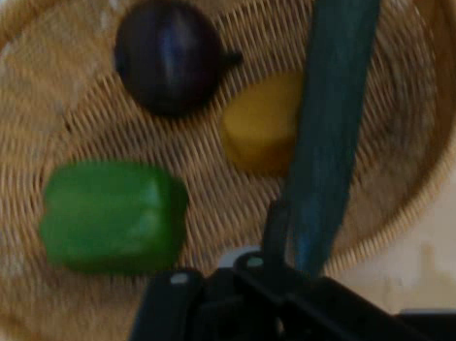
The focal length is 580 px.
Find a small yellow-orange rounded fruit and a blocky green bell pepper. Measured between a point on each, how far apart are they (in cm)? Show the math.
Small yellow-orange rounded fruit: at (260, 126), depth ~ 35.9 cm
Blocky green bell pepper: at (112, 217), depth ~ 35.3 cm
Offset in the image plane ~ 10.4 cm
Depth offset = 35.9 - 35.3 = 0.6 cm
Straight-line distance = sqrt(offset in the image plane**2 + depth offset**2) = sqrt(10.4**2 + 0.6**2) = 10.4 cm
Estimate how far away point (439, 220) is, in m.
0.39
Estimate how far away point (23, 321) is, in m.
0.37
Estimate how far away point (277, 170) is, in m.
0.38
